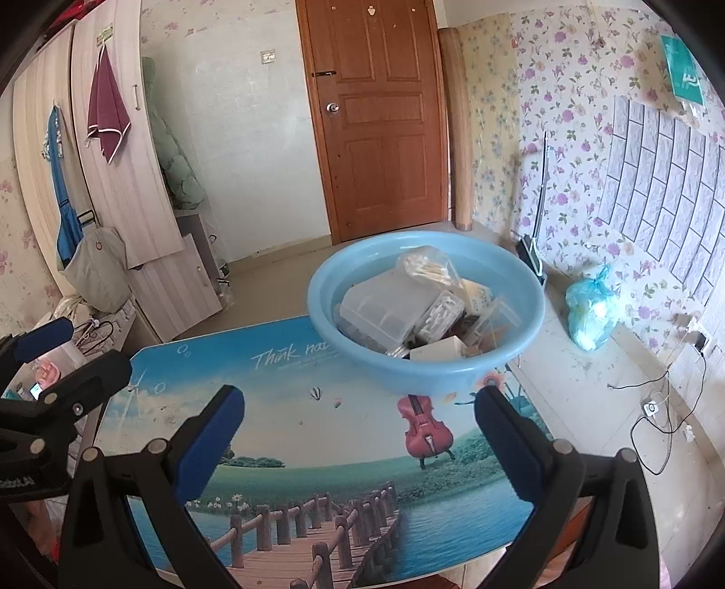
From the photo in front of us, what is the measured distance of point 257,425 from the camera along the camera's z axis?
0.870 feet

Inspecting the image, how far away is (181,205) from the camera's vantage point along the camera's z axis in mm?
1069

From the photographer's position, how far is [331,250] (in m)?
1.753

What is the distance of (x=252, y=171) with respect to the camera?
1376 millimetres

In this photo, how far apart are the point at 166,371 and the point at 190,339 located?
0.237ft

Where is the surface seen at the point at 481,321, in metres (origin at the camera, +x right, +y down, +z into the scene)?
(0.124, 0.015, 0.263)

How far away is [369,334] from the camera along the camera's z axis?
23.3cm

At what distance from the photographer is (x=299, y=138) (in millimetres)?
1350

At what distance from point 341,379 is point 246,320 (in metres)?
1.127

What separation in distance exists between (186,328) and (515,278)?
49.78 inches

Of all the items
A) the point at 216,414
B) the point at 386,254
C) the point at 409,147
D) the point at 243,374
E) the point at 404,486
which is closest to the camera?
the point at 216,414

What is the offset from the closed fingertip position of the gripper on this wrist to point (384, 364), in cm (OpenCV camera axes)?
(1.7, 0.7, 7.2)

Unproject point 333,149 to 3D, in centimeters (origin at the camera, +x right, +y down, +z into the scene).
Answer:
(-14.9, -91.8, 144.6)

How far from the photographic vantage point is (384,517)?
0.591 feet

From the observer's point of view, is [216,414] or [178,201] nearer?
[216,414]

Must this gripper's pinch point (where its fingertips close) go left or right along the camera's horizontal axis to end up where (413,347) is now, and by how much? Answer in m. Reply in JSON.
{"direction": "right", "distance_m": 0.049}

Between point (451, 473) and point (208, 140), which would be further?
point (208, 140)

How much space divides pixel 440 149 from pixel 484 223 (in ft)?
1.934

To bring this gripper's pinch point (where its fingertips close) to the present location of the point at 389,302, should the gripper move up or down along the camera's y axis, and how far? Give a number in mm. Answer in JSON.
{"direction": "up", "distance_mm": 39}

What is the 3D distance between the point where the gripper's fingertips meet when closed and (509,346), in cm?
13.3

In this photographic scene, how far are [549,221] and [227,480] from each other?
5.148 feet

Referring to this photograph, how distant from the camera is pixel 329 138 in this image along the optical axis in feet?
4.599

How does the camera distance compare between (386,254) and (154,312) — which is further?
(154,312)

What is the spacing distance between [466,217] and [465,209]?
0.062m

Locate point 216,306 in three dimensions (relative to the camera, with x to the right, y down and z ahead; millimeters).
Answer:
(-655, 5, 1165)

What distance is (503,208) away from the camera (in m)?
1.461

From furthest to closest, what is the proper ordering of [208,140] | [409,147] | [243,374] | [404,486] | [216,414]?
[409,147], [208,140], [243,374], [404,486], [216,414]
